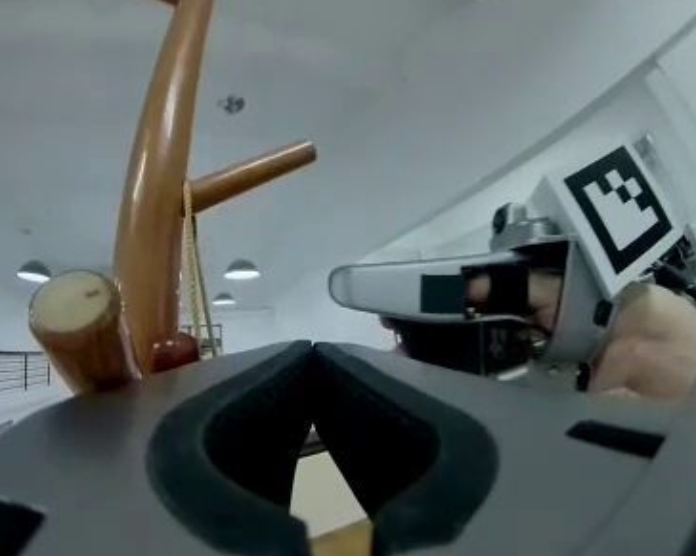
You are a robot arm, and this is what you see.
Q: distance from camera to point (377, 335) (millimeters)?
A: 4015 millimeters
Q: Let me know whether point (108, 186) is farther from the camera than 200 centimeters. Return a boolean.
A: true
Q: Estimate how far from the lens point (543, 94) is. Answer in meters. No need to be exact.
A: 1.50 meters
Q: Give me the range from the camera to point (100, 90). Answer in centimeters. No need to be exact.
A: 179 centimeters
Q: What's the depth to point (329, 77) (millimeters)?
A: 2421 millimeters
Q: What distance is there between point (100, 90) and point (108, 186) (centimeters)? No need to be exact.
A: 185 centimeters
